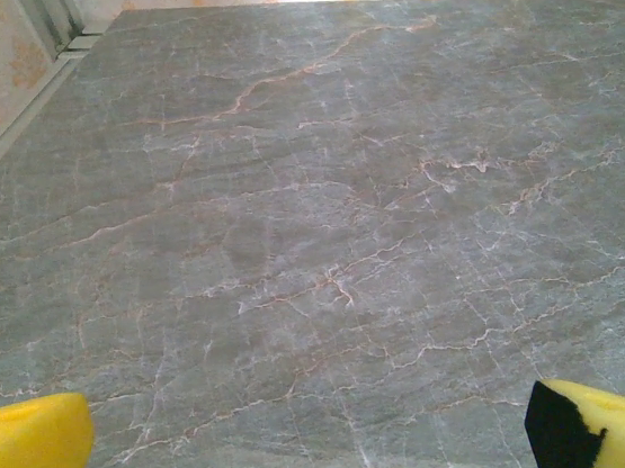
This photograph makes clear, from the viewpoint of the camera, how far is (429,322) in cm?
18.7

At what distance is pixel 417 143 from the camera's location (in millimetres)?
263

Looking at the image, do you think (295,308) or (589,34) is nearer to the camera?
(295,308)

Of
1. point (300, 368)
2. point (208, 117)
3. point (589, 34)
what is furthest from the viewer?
point (589, 34)

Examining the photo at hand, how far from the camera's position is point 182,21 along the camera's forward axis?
39.4 cm

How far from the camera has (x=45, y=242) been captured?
9.09 inches

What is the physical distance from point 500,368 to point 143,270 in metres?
0.165

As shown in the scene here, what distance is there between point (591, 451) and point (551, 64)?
0.301 metres

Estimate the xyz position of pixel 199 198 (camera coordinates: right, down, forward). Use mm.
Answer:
(-63, -20, 245)

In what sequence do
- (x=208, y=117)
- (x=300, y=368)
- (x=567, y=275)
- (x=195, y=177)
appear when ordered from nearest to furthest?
(x=300, y=368) < (x=567, y=275) < (x=195, y=177) < (x=208, y=117)

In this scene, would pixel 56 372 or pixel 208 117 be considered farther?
pixel 208 117

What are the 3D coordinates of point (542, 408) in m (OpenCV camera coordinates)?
(0.046, 0.035, 0.089)

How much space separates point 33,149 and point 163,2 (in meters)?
0.222

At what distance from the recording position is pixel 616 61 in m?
0.304

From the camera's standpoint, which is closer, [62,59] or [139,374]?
[139,374]

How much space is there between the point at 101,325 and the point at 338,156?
153 millimetres

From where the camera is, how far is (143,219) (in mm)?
237

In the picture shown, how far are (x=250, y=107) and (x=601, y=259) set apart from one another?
22.1cm

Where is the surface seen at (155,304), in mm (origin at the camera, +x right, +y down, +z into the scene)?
(-72, 32, 201)

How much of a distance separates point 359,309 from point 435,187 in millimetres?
86

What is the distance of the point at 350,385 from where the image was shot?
171 millimetres

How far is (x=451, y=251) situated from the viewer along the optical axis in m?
0.210

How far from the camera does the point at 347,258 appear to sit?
211 mm
